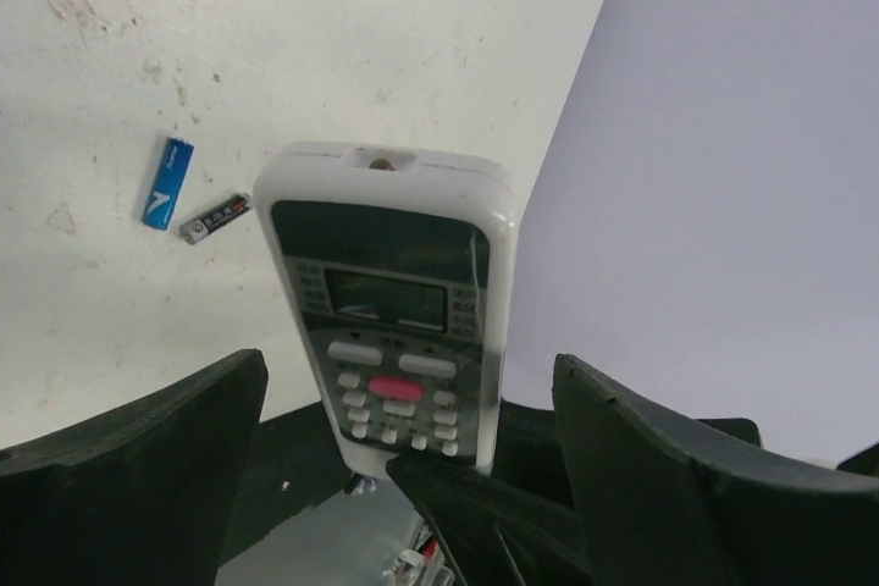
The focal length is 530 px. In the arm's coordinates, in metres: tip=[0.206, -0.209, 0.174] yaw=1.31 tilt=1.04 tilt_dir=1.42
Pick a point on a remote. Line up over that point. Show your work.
Remote: pixel (393, 281)
Spot straight below the gripper: (407, 359)
Offset right in the image: about -0.011 m
Offset up in the image: about 0.041 m
Image right, in the arm's axes = (cos(yaw), sin(yaw)) = (cos(1.31), sin(1.31)) = (0.258, 0.966)
Image up, in the arm's axes = (-sin(yaw), cos(yaw)) = (-0.966, 0.258)
Move = offset right * image right + offset up * image up = -0.011 * (0.258, 0.966) + 0.041 * (-0.966, 0.258) = (-0.042, 0.000) m
New position = tip + move = (0.206, -0.209) + (-0.042, 0.000) = (0.164, -0.209) m
Distance to move = sqrt((-0.042)^2 + 0.000^2) = 0.042 m
Lined up already (within 0.02 m)? 0.042 >= 0.02, so no
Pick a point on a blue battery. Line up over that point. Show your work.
Blue battery: pixel (166, 183)
Spot straight below the gripper: (407, 359)
Offset right in the image: about 0.040 m, ignoring height (the point only appears left of the landing spot because of the viewpoint)
Offset up in the image: about -0.016 m, ignoring height (the point only appears above the landing spot because of the viewpoint)
Image right, in the arm's axes = (cos(yaw), sin(yaw)) = (cos(1.31), sin(1.31)) = (0.258, 0.966)
Image up, in the arm's axes = (-sin(yaw), cos(yaw)) = (-0.966, 0.258)
Move = offset right * image right + offset up * image up = 0.040 * (0.258, 0.966) + (-0.016) * (-0.966, 0.258) = (0.026, 0.035) m
New position = tip + move = (0.206, -0.209) + (0.026, 0.035) = (0.232, -0.174) m
Distance to move = sqrt(0.026^2 + 0.035^2) = 0.044 m
Lined up already (within 0.02 m)? 0.044 >= 0.02, so no
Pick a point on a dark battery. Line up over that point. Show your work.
Dark battery: pixel (216, 219)
Spot straight below the gripper: (407, 359)
Offset right in the image: about 0.057 m, ignoring height (the point only appears left of the landing spot because of the viewpoint)
Offset up in the image: about -0.048 m, ignoring height (the point only appears above the landing spot because of the viewpoint)
Image right, in the arm's axes = (cos(yaw), sin(yaw)) = (cos(1.31), sin(1.31)) = (0.258, 0.966)
Image up, in the arm's axes = (-sin(yaw), cos(yaw)) = (-0.966, 0.258)
Move = offset right * image right + offset up * image up = 0.057 * (0.258, 0.966) + (-0.048) * (-0.966, 0.258) = (0.061, 0.043) m
New position = tip + move = (0.206, -0.209) + (0.061, 0.043) = (0.267, -0.166) m
Distance to move = sqrt(0.061^2 + 0.043^2) = 0.075 m
Lined up already (within 0.02 m)? 0.075 >= 0.02, so no
